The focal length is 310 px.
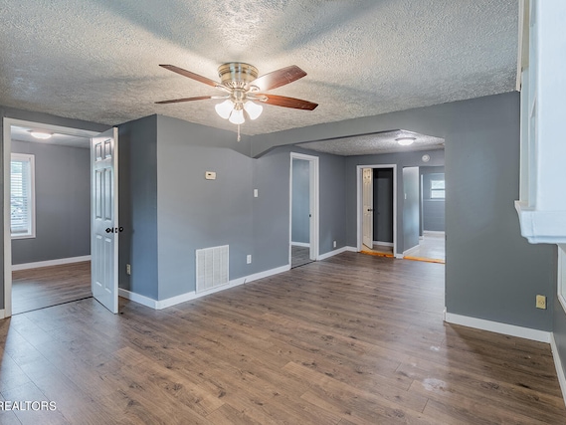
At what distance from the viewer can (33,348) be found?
2719mm

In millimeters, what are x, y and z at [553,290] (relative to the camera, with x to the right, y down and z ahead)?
(2359, 677, 2707)

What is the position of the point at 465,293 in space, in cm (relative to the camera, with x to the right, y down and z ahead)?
(188, 83, 320)

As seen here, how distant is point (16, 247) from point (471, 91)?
726 centimetres

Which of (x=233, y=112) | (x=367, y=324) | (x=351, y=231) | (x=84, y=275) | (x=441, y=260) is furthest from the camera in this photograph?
(x=351, y=231)

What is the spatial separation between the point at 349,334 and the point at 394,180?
4.63m

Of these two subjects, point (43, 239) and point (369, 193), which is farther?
point (369, 193)

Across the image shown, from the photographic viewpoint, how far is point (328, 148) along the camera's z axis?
6.27 m

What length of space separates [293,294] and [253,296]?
0.56 metres

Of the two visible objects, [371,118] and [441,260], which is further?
[441,260]

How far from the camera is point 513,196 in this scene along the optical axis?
2.90m

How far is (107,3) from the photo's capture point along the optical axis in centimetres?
160

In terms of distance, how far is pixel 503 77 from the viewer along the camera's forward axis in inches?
99.6

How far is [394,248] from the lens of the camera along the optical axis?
6742mm

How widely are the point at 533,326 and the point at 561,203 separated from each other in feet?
10.0

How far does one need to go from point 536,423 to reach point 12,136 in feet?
24.4

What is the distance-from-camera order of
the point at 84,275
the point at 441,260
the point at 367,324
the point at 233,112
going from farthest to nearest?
the point at 441,260
the point at 84,275
the point at 367,324
the point at 233,112

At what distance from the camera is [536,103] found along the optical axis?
25.6 inches

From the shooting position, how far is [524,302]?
291cm

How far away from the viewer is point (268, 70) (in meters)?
2.40

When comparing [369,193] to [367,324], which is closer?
[367,324]

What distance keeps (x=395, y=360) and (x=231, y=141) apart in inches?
138

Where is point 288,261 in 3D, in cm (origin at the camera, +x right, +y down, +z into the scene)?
(11, 89, 570)
